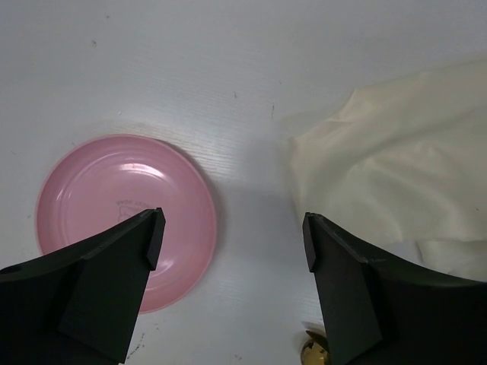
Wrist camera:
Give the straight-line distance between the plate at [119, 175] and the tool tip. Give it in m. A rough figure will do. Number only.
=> 0.24
